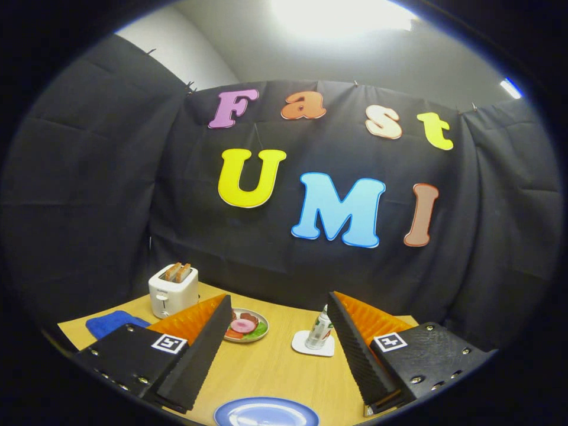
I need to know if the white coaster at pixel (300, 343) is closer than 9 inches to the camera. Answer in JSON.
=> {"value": false}
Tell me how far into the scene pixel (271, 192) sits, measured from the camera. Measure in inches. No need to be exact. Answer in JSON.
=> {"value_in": 33}
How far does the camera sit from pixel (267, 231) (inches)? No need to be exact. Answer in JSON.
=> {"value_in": 33}
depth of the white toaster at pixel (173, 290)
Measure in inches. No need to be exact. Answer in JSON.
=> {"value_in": 18}
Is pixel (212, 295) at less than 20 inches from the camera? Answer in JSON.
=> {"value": false}
